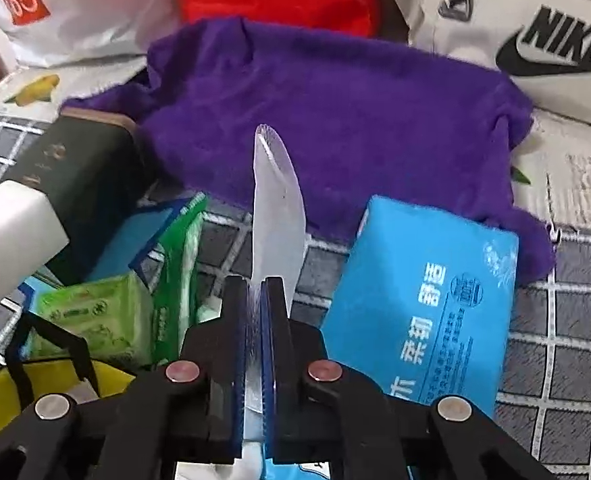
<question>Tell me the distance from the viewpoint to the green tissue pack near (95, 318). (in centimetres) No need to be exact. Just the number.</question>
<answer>21</answer>
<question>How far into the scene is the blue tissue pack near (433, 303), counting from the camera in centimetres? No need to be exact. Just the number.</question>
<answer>18</answer>
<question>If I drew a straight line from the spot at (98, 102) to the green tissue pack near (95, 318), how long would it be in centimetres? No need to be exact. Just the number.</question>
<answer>20</answer>
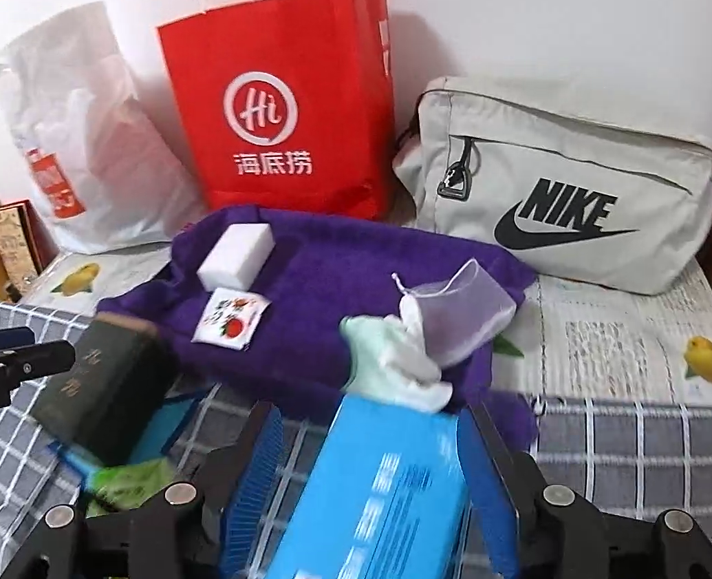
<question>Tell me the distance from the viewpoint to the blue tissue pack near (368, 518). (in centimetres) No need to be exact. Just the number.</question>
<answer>20</answer>
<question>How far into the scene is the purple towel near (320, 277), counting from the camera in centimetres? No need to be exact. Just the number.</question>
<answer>43</answer>
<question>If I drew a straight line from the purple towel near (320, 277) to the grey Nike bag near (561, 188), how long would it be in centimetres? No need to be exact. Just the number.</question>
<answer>25</answer>
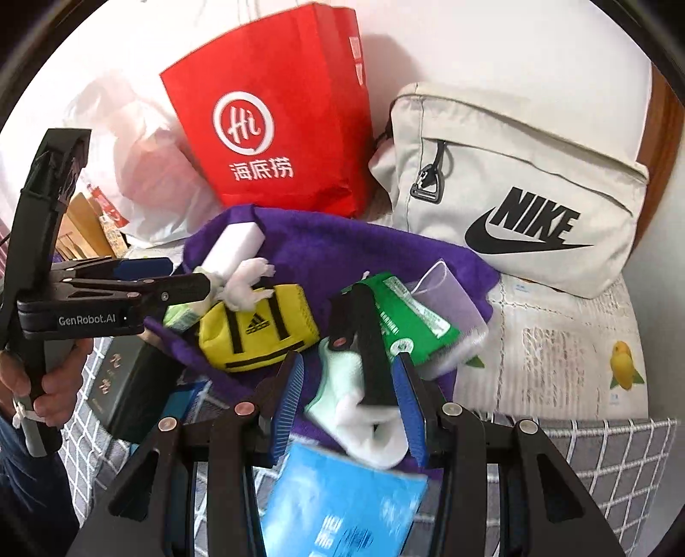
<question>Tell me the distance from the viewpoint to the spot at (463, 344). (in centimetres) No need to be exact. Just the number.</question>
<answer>17</answer>
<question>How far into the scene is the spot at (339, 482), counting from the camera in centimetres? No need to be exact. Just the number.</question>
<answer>12</answer>
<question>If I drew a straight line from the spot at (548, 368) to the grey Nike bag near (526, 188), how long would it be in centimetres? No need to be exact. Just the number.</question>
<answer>17</answer>
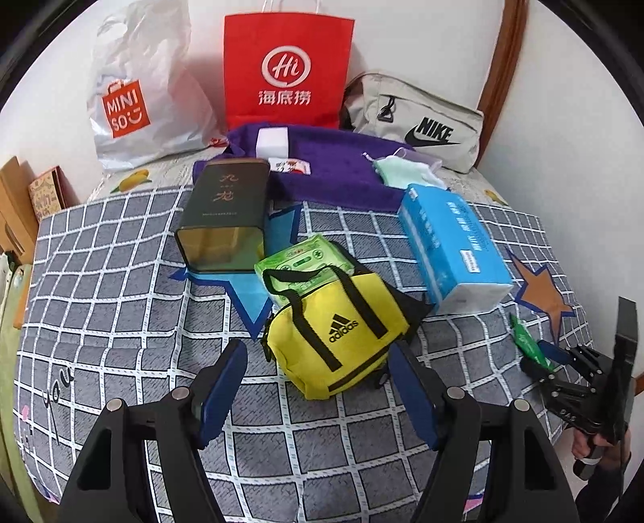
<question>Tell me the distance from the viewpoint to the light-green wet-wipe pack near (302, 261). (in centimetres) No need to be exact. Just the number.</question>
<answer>21</answer>
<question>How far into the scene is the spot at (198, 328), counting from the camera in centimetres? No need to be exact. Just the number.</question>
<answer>19</answer>
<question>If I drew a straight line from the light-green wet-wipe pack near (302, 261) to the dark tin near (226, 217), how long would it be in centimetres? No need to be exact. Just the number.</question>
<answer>8</answer>
